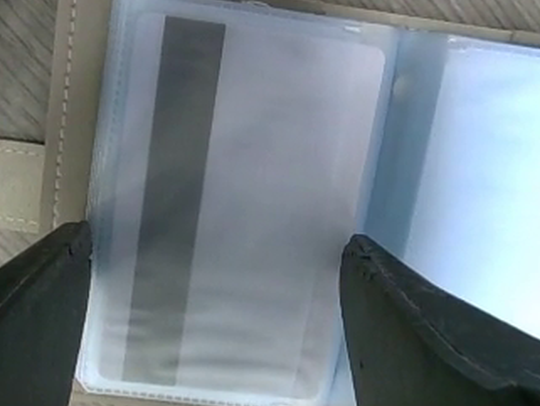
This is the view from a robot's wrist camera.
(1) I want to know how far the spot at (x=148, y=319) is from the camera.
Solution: Close to 6.1 inches.
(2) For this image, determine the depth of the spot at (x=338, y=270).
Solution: It's 6.1 inches away.
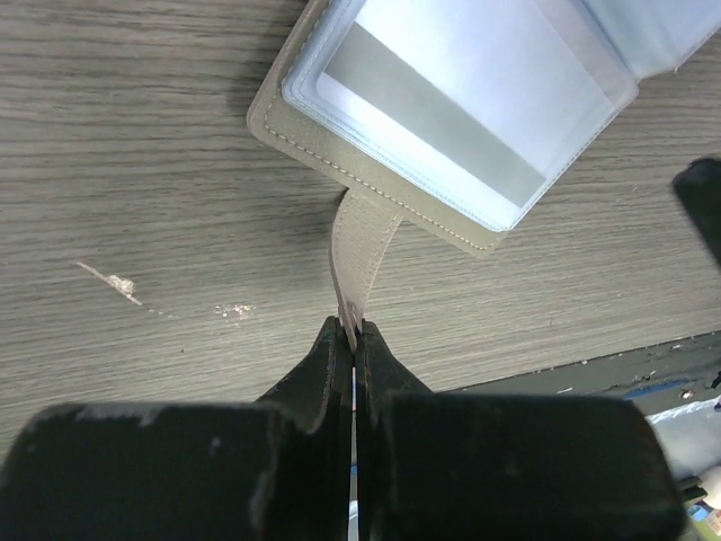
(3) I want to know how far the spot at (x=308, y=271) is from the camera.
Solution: Close to 6.2 inches.
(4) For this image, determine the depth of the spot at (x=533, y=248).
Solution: It's 7.5 inches away.
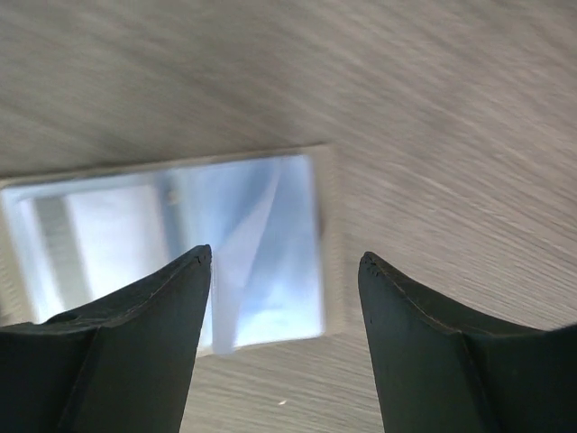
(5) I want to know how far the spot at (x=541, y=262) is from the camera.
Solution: Close to 8.5 inches.
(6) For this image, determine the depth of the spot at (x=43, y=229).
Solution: It's 6.3 inches away.
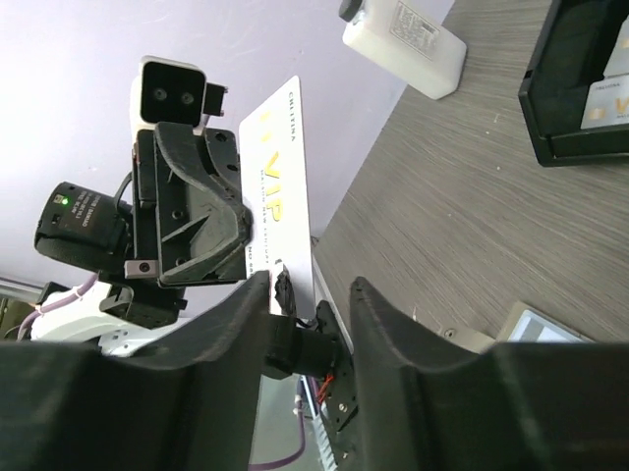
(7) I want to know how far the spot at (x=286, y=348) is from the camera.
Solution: Close to 18.7 inches.
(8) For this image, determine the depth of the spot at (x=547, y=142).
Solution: It's 12.0 inches away.
